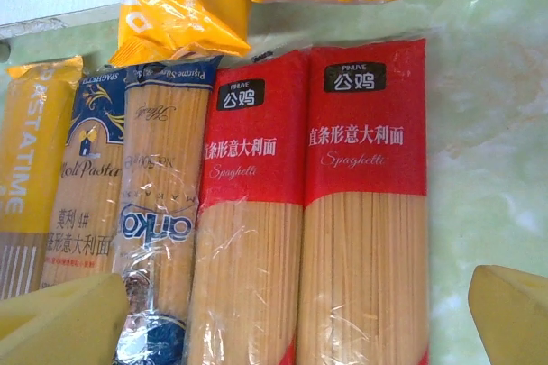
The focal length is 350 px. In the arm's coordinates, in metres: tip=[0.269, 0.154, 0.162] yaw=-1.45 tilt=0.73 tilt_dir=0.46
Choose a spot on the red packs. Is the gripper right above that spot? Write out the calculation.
Red packs: at (248, 230)
Where the gripper would land: (356, 259)
Error right in the picture ≈ -0.064 m
Error up in the picture ≈ 0.019 m
Picture right, in the arm's axes = (cos(yaw), sin(yaw)) = (cos(-1.45), sin(-1.45)) = (0.121, -0.993)
Picture up, in the arm's axes = (-sin(yaw), cos(yaw)) = (0.993, 0.121)
Move = error right × picture right + error up × picture up = -0.064 × (0.121, -0.993) + 0.019 × (0.993, 0.121) = (0.011, 0.066) m
Goal = tip + move = (0.269, 0.154) + (0.011, 0.066) = (0.280, 0.220) m
Distance to move = √(0.011² + 0.066²) = 0.067 m
Lined up (within 0.02 m)? 0.067 ≥ 0.02, so no
